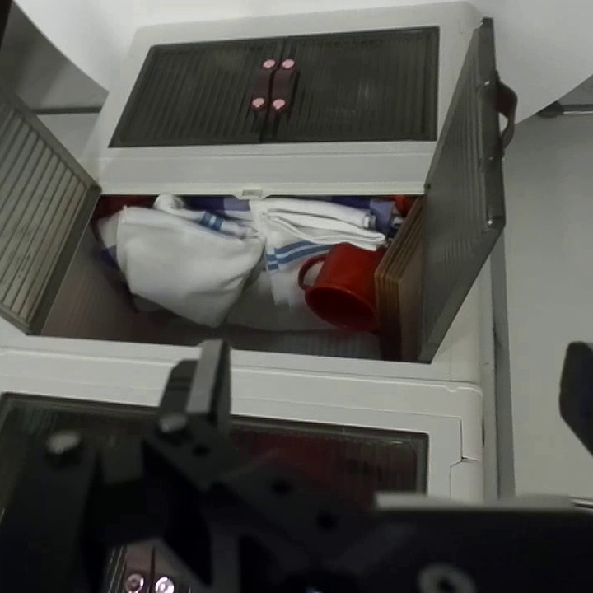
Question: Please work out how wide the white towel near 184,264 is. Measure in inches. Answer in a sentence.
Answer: The true width of the white towel near 184,264 is 6.3 inches.

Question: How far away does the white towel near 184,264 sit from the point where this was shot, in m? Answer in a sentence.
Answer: The white towel near 184,264 lies at roughly 0.718 meters from the camera.

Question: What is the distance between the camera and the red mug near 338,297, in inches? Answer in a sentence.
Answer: The distance from the camera to the red mug near 338,297 is 26.8 inches.

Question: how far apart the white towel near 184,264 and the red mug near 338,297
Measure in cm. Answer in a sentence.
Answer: Between the white towel near 184,264 and the red mug near 338,297, the distance is 18.7 centimeters.

